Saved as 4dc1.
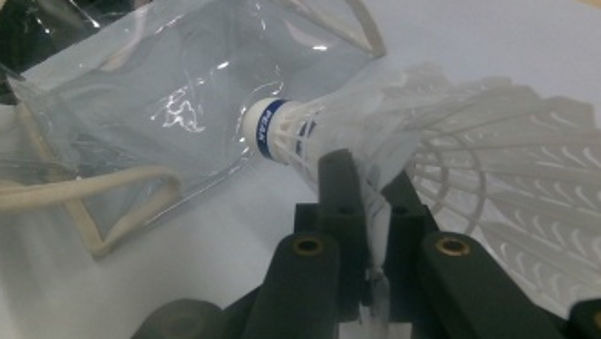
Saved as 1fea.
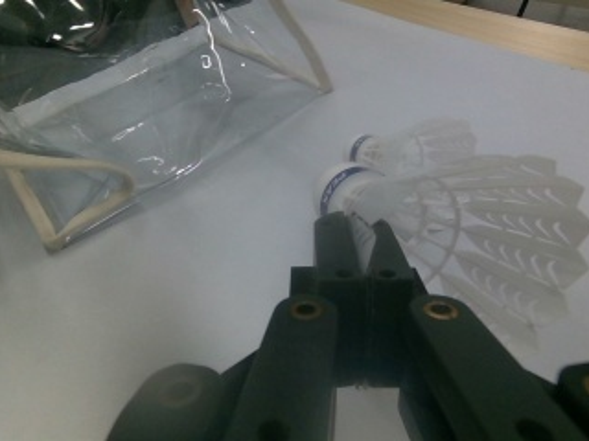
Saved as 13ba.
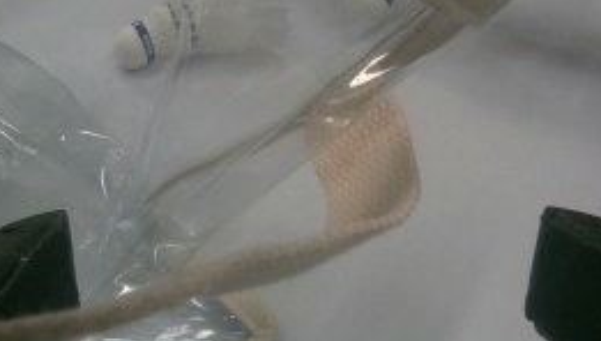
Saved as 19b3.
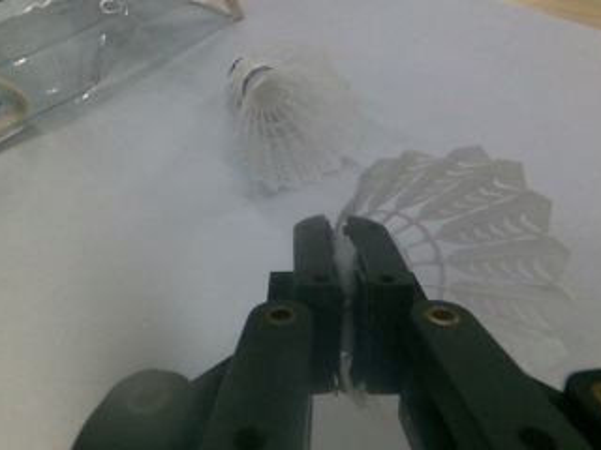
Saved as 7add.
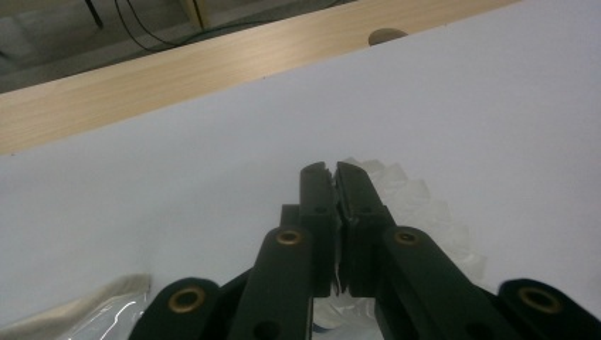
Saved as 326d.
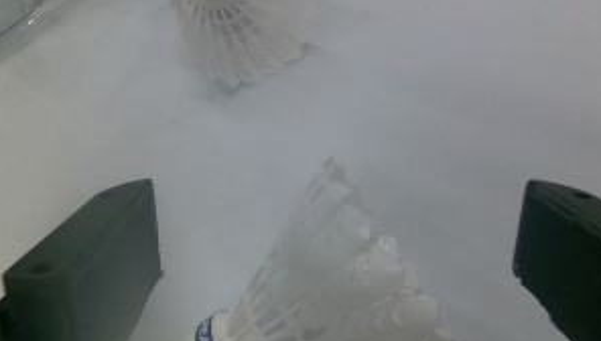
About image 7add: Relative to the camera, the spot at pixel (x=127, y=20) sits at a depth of 143.5 cm.
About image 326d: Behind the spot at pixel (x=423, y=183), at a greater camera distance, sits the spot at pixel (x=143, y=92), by 6.1 cm.
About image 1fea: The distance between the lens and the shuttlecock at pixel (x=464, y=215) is 14.8 cm.
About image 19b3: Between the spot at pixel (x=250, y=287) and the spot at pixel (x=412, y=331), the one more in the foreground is the spot at pixel (x=412, y=331).
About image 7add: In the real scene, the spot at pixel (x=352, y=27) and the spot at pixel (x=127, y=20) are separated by 149.4 cm, point to point.
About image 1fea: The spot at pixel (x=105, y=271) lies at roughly 25.1 cm from the camera.
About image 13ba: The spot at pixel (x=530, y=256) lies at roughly 24.2 cm from the camera.
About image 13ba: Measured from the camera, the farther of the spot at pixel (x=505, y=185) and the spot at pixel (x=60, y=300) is the spot at pixel (x=505, y=185).
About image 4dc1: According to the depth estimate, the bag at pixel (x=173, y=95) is 32.7 cm from the camera.
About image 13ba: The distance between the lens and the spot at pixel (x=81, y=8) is 35.5 cm.
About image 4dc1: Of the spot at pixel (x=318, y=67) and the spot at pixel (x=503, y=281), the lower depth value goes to the spot at pixel (x=503, y=281).
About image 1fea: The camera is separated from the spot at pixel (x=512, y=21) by 40.4 cm.
